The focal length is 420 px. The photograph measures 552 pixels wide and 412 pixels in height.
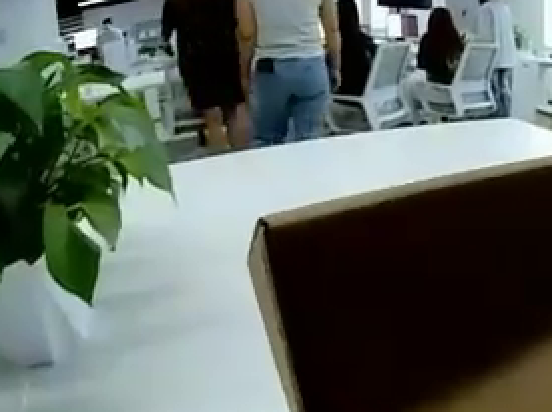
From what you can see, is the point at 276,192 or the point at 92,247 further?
the point at 276,192

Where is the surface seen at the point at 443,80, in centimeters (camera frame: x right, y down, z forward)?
(119.5, -93.6, 280.7)

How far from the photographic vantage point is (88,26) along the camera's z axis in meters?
5.768

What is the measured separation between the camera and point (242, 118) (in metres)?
2.816

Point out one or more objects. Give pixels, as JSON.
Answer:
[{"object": "lid", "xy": [501, 305]}]

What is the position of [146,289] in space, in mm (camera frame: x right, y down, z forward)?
(-159, 99, 490)

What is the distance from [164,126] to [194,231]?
105.43 inches

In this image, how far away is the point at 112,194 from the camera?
0.367 m

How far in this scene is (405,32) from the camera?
11.959 ft

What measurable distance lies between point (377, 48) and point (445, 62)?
761 millimetres

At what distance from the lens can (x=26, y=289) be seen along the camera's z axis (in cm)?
32.8

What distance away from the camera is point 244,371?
355mm

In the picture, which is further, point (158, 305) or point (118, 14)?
point (118, 14)

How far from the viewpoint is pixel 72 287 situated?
10.52 inches

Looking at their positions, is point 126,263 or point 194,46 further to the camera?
point 194,46

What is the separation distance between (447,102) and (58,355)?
2.985m

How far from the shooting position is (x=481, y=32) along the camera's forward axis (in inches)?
121.85

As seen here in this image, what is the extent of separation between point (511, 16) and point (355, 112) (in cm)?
195.3
